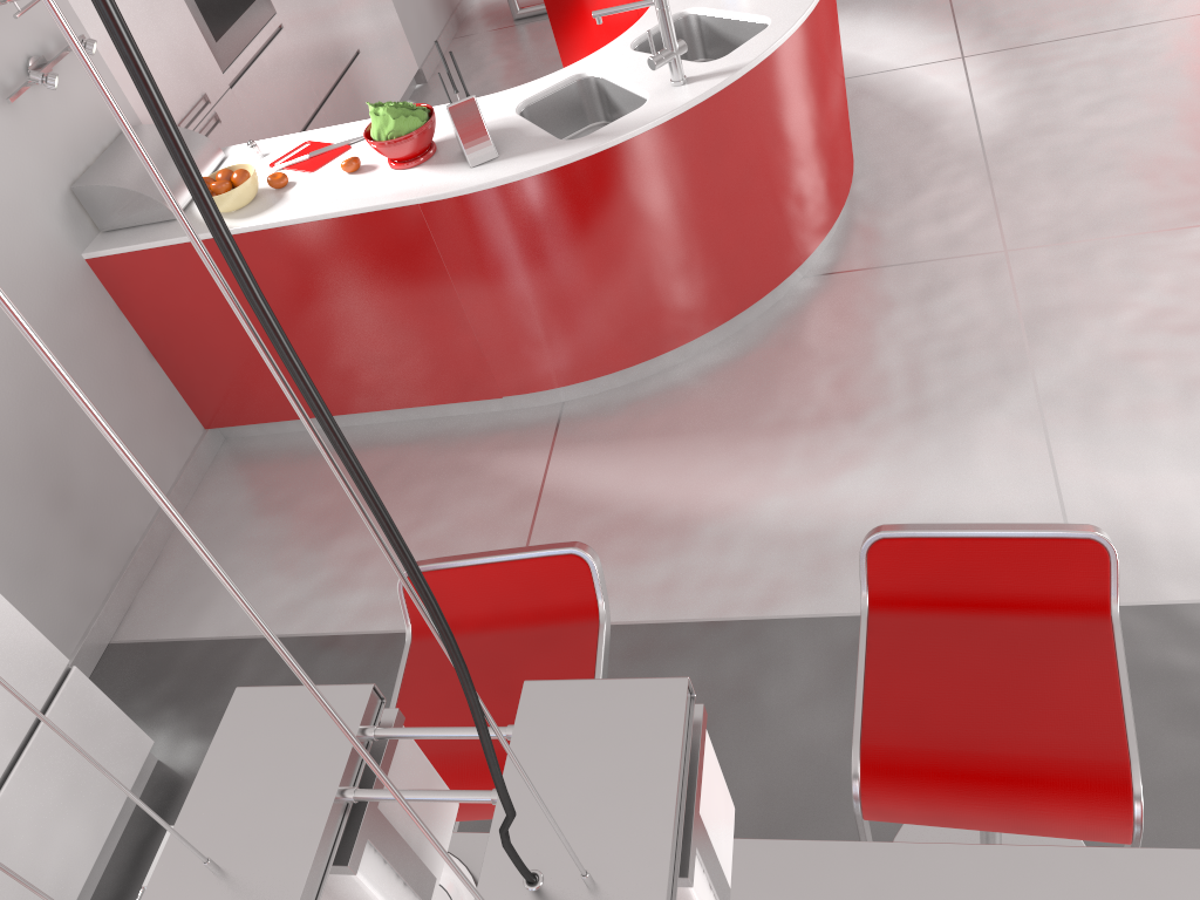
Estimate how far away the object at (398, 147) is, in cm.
320.1
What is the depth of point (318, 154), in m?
3.436
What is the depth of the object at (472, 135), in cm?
306.6
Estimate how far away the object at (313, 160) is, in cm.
344.8
